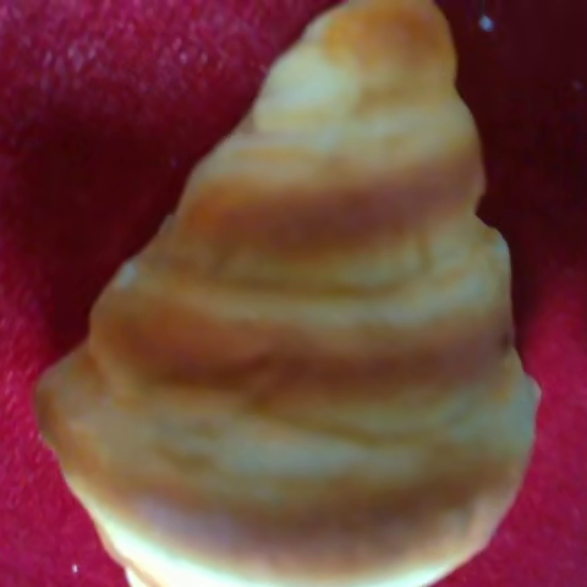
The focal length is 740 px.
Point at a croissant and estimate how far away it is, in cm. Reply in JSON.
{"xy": [307, 343], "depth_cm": 10.3}
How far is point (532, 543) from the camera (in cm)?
18.4
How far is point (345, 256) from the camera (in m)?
0.103
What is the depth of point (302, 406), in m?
0.103
